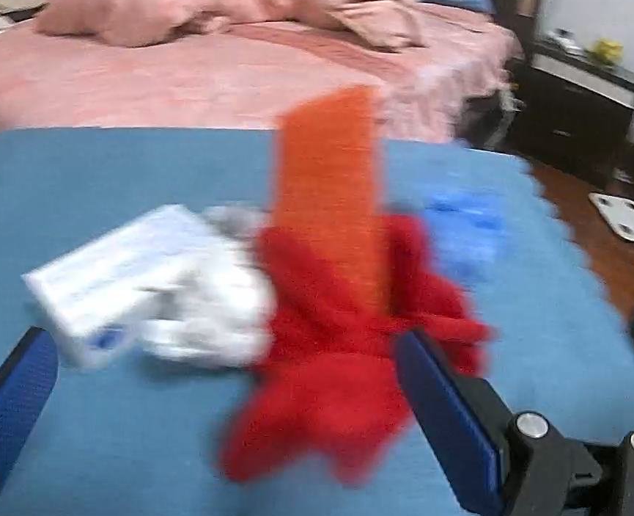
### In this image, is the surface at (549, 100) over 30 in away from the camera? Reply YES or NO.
YES

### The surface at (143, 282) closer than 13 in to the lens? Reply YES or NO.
YES

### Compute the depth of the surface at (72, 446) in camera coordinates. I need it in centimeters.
About 16.8 cm.

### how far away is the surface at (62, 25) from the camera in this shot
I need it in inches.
Around 35.5 in.

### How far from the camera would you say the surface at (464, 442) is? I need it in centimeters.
Somewhere near 8.1 cm.

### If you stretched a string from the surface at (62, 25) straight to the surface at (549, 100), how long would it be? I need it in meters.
Looks like 1.743 m.

